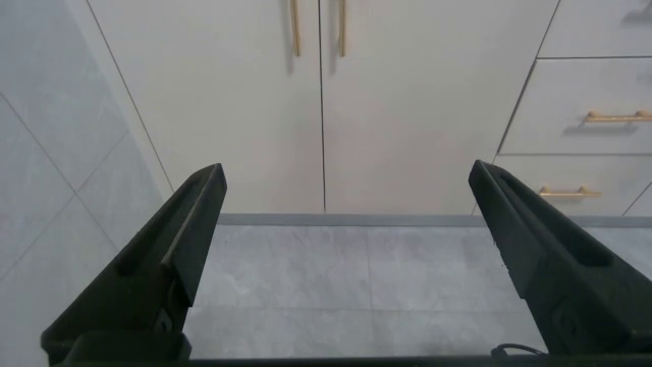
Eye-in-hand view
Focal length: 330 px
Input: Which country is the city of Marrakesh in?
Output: Morocco
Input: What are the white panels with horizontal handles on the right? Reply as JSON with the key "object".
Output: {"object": "drawers"}
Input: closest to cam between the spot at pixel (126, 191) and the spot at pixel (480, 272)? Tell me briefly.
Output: Going with the spot at pixel (126, 191).
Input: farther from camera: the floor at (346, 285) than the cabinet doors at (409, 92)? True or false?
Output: true
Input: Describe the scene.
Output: A black gripper with two open fingers faces a set of white cabinets with gold-coloured handles. There are two tall doors in the middle and drawers on the right. The floor is covered in light grey tiles, and nothing is held between the fingers.
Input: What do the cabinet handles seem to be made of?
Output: They seem to be made of gold-coloured metal.
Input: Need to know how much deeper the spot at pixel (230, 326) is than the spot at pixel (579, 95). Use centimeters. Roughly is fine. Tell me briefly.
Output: By about 13 cm.
